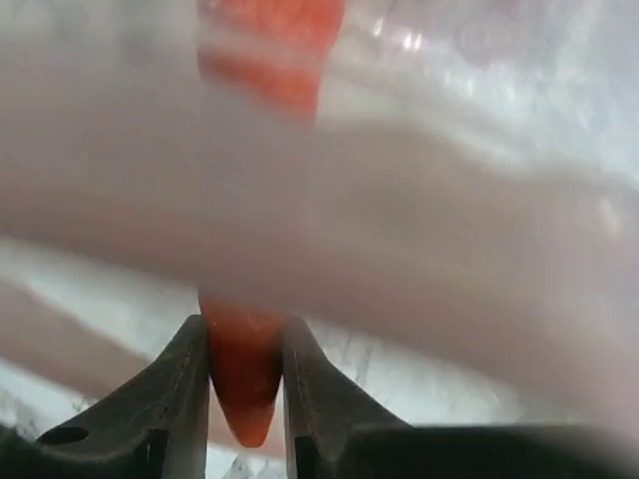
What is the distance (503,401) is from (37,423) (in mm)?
257

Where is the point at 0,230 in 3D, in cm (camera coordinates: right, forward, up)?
(-10.9, 18.2, 0.3)

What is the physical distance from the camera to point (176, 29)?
19.8 centimetres

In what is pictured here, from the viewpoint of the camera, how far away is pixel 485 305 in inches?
11.80

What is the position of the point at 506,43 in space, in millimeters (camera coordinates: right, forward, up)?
(82, 253, 86)

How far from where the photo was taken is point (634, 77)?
288 mm

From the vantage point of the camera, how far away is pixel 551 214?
299 mm

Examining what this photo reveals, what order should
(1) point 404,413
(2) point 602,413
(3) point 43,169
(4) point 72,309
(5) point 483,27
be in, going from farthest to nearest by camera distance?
(2) point 602,413
(1) point 404,413
(5) point 483,27
(4) point 72,309
(3) point 43,169

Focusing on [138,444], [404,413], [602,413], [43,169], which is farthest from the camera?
[602,413]

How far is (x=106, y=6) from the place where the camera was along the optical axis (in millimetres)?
187

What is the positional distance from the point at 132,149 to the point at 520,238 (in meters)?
0.201

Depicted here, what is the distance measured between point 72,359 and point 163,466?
0.182m

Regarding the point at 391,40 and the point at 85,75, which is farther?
the point at 391,40

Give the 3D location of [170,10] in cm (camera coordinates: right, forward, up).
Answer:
(-5.3, 19.5, 8.1)

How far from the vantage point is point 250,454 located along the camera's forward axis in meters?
0.278

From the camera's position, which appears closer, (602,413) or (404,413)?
(404,413)

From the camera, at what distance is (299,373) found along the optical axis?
9.9cm

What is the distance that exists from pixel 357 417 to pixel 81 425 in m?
0.039

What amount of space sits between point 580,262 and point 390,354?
0.117 m

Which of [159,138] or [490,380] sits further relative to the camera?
[490,380]

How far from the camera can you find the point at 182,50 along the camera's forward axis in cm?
20.0

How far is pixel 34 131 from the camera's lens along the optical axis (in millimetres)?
179
